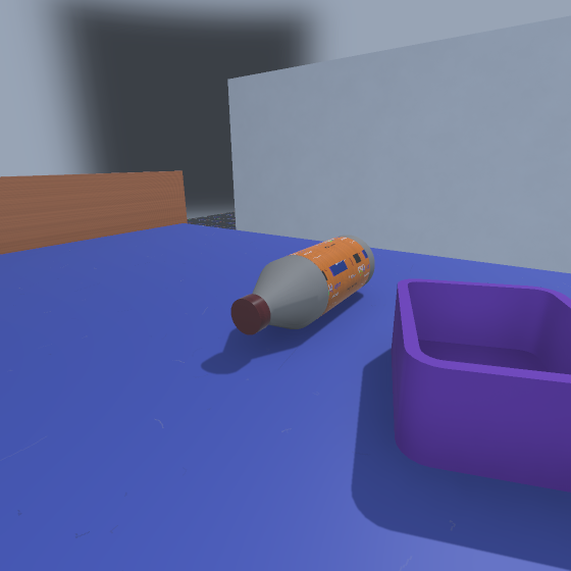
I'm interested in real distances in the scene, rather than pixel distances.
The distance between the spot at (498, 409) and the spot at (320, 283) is 6.8 in.
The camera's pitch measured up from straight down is 71 degrees.
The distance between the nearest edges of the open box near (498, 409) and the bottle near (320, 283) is 2.4 in.
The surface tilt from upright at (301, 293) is 21 degrees.
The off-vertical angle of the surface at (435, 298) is 0 degrees.
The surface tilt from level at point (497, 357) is 0 degrees.
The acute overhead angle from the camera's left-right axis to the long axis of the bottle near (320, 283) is 56 degrees.
